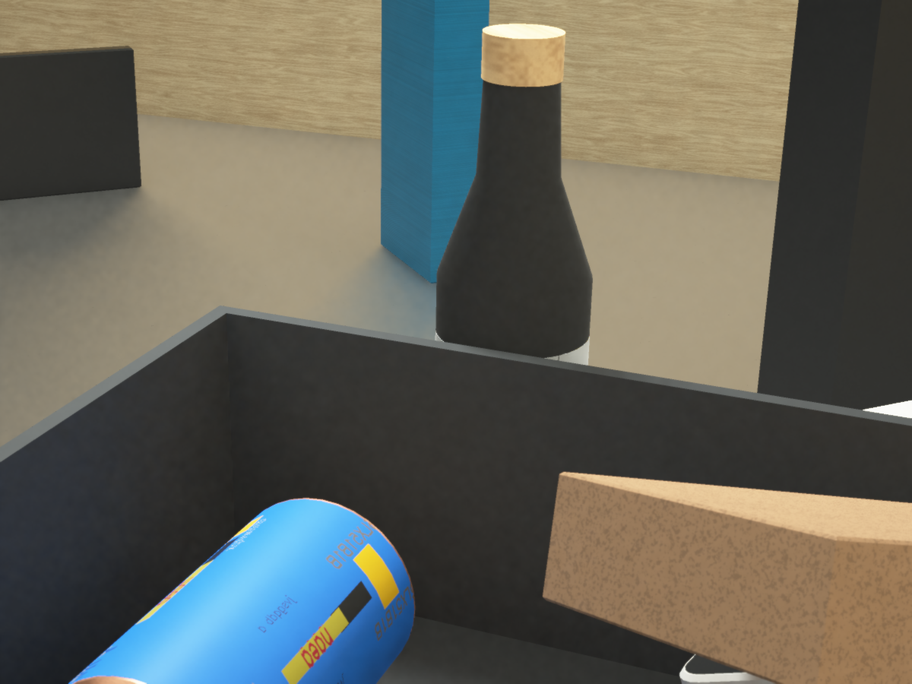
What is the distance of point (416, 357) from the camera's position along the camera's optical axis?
55.4 centimetres

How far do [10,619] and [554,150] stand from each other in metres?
0.248

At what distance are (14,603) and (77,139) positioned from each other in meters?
3.206

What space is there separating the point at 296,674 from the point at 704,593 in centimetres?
13.1

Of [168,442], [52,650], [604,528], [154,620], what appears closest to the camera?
[604,528]

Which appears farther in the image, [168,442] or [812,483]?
[168,442]

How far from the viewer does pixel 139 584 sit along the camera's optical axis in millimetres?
547

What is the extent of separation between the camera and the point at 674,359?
105.93 inches

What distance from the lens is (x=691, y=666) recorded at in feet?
1.444

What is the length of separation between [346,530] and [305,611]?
44 mm

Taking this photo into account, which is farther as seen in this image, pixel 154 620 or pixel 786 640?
pixel 154 620

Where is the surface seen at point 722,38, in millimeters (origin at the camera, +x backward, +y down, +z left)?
(-3742, -762, -669)

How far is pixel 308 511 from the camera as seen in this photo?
0.478 meters

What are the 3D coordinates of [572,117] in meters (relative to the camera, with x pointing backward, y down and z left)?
(-3.938, -0.594, -0.308)

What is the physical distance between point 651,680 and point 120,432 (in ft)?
0.709

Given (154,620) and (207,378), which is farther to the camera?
(207,378)

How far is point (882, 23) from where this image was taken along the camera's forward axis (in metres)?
1.773

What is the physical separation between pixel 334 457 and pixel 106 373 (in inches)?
81.53

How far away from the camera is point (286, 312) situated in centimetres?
287.0

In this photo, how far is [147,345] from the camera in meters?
2.701

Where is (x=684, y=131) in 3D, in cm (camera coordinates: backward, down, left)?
(-385.6, -54.4, -59.1)

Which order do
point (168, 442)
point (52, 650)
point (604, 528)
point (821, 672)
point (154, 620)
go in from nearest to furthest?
point (821, 672) → point (604, 528) → point (154, 620) → point (52, 650) → point (168, 442)

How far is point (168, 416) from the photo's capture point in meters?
0.548
